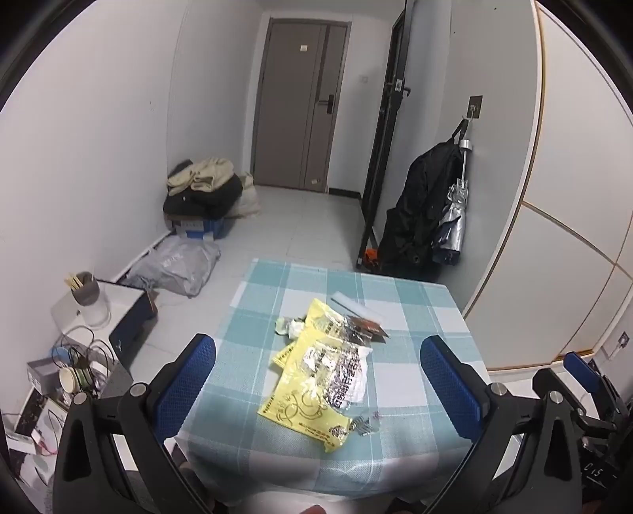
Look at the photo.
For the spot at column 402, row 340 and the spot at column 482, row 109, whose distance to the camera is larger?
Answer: The spot at column 482, row 109
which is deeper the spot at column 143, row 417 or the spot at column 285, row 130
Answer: The spot at column 285, row 130
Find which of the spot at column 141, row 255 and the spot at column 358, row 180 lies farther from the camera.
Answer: The spot at column 358, row 180
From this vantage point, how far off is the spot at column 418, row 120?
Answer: 88.7 cm
